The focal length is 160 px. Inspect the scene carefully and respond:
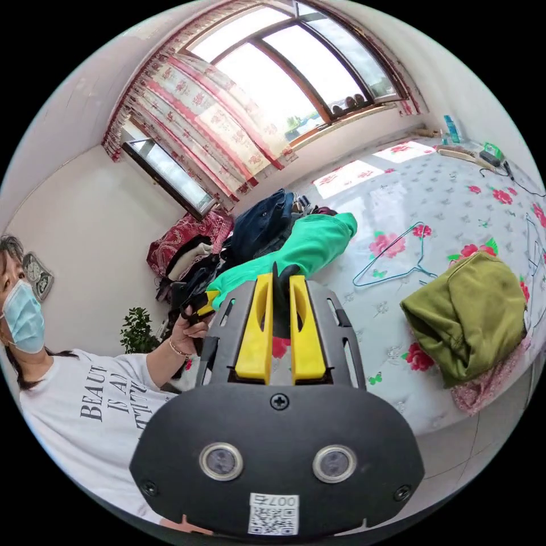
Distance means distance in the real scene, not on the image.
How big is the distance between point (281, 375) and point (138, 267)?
6.610 ft

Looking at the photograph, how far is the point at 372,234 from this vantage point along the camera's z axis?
66.3 cm

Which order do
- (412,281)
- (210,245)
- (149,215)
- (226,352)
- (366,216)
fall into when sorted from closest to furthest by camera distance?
(226,352), (412,281), (366,216), (210,245), (149,215)

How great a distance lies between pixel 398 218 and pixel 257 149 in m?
1.739

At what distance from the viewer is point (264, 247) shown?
31.48 inches

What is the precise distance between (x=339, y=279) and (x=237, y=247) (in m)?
0.557

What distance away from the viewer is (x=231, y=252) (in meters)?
0.974

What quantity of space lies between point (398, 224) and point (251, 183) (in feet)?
5.985

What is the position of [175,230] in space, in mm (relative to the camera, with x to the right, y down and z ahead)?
(-1197, -586, 1695)

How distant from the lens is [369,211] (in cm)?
76.8

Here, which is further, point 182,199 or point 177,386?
point 182,199

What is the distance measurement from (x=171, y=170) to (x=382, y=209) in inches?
93.42

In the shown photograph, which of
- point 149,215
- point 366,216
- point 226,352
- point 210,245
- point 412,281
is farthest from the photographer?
point 149,215

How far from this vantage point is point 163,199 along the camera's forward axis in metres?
1.911

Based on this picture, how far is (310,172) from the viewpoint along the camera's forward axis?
1726mm

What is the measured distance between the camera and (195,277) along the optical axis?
113.5 centimetres

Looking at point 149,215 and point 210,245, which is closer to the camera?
point 210,245

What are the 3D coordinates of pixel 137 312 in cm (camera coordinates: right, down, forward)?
(-120.8, 30.2, 109.8)

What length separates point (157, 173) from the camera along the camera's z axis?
1349mm

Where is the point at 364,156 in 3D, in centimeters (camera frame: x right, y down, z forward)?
(101.0, -134.4, 127.5)

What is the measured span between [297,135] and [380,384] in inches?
95.20

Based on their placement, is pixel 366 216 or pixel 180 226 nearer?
pixel 366 216

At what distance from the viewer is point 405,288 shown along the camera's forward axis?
1.423 ft
